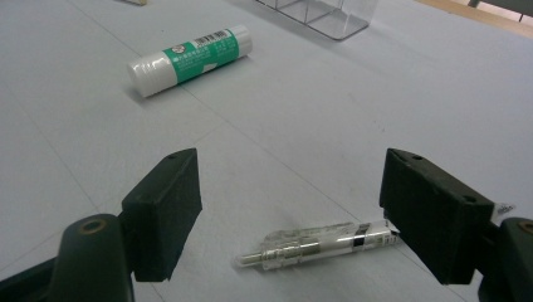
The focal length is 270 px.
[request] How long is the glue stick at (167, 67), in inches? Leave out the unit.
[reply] 3.8
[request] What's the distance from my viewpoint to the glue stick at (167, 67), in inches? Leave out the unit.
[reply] 7.5
